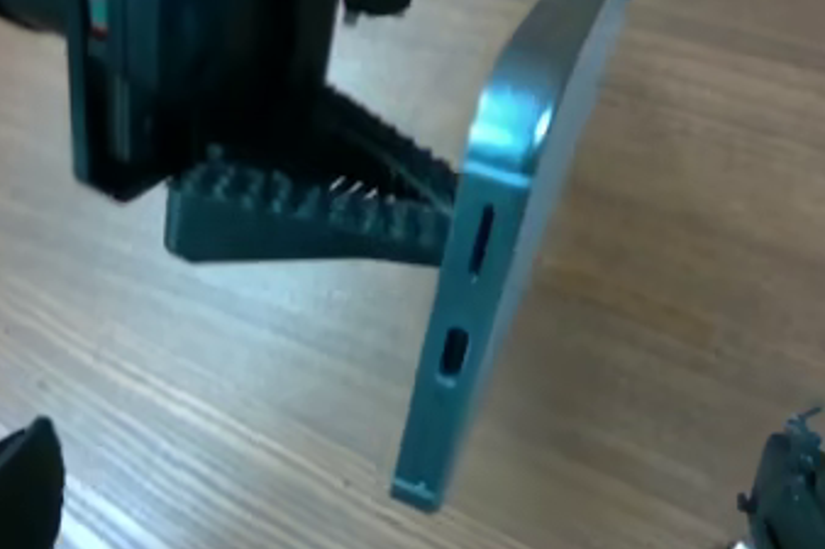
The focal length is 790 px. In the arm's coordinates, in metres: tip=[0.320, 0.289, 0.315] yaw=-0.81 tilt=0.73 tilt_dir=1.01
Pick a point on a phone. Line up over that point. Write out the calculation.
Phone: at (525, 208)
Where the gripper would land: (548, 421)
Gap right in the image ≈ 0.017 m, ignoring height (the point only appears left of the landing spot because of the viewpoint)
Gap up in the image ≈ 0.028 m
Image right, in the arm's axes = (cos(yaw), sin(yaw)) = (cos(-0.81), sin(-0.81)) = (0.689, -0.724)
Image up, in the arm's axes = (-sin(yaw), cos(yaw)) = (0.724, 0.689)
Move = gap right × image right + gap up × image up = 0.017 × (0.689, -0.724) + 0.028 × (0.724, 0.689) = (0.032, 0.007) m
Goal = tip + move = (0.320, 0.289) + (0.032, 0.007) = (0.352, 0.296) m
Length of the move = √(0.032² + 0.007²) = 0.033 m
Lined up already (within 0.02 m)? 0.033 ≥ 0.02, so no
